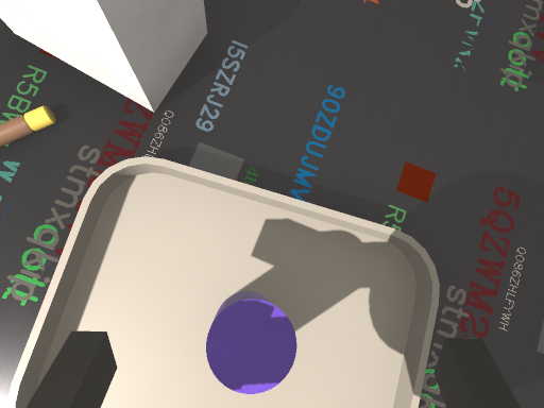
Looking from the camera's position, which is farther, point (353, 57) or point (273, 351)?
point (353, 57)

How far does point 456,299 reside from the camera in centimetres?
22.0

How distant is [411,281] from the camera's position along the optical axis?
216 millimetres

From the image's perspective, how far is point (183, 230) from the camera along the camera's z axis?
0.209m

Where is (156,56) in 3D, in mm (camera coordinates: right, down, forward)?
(-56, -71, 189)

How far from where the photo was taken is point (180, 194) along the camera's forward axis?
0.212m

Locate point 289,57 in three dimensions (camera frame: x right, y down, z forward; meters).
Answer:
(0.011, -0.088, 0.235)

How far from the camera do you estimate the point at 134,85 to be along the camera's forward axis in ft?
0.637

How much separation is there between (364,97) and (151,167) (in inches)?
5.18

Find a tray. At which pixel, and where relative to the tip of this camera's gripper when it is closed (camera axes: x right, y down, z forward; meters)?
(216,248), offset (-0.031, -0.023, 0.086)

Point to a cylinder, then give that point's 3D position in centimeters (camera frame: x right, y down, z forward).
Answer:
(251, 343), at (-0.8, 5.2, 14.5)

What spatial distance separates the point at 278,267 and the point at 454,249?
0.103 m

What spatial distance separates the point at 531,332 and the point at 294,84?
0.197m

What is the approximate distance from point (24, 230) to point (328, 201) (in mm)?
164

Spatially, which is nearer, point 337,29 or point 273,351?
point 273,351

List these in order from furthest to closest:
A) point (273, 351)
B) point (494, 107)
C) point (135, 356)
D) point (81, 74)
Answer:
point (494, 107), point (81, 74), point (135, 356), point (273, 351)

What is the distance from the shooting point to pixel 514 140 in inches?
9.44

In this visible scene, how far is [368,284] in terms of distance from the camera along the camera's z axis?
0.700ft

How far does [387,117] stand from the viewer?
23.5 cm
